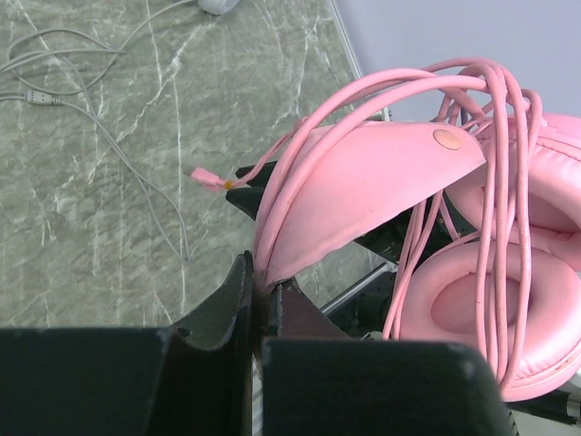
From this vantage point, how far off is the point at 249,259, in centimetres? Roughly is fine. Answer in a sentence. The camera sees the point at 249,259 at a depth of 13 cm.
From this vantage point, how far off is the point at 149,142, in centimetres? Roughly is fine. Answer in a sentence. The camera sees the point at 149,142 at a depth of 49 cm.
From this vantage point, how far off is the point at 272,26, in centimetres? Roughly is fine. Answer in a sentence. The camera sees the point at 272,26 at a depth of 65 cm.
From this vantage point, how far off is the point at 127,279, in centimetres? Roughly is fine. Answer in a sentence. The camera sees the point at 127,279 at a depth of 45 cm.
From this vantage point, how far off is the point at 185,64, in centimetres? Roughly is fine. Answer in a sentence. The camera sees the point at 185,64 at a depth of 54 cm.
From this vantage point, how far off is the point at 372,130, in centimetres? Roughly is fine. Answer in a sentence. The camera sees the point at 372,130 at a depth of 13 cm.
